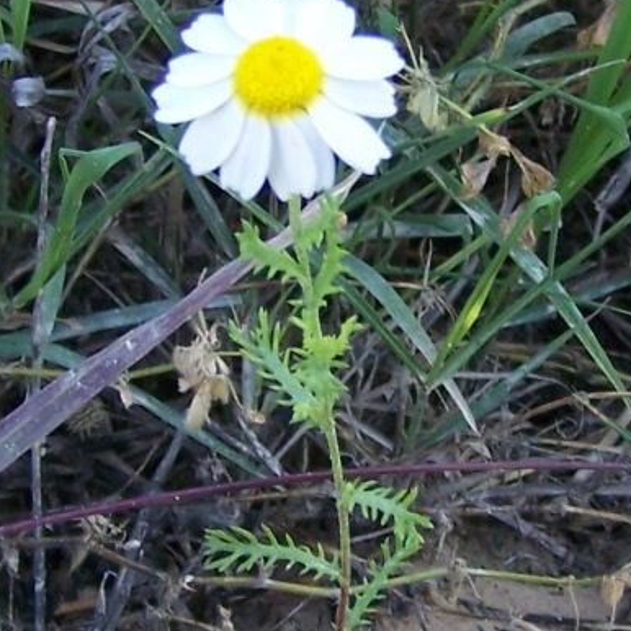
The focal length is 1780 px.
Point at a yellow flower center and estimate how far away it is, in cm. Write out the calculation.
Position in the image: (278, 77)
Endpoints: (234, 84), (322, 71)
Size in pixels = √((322 - 234)² + (84 - 71)²) = 89 px
Real size ≈ 1.1 cm
Depth = focal length × real size / size in pixels = 1780 × 1.1 / 89 = 22.0 cm
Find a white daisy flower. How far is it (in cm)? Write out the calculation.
Position in the image: (280, 92)
Endpoints: (156, 102), (391, 85)
Size in pixels = √((391 - 156)² + (102 - 85)²) = 236 px
Real size ≈ 3.0 cm
Depth = focal length × real size / size in pixels = 1780 × 3.0 / 236 = 22.6 cm
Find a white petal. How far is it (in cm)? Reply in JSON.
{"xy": [249, 159], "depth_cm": 22.6}
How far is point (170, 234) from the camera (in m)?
0.333
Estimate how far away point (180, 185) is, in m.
0.324
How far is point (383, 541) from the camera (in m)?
0.322
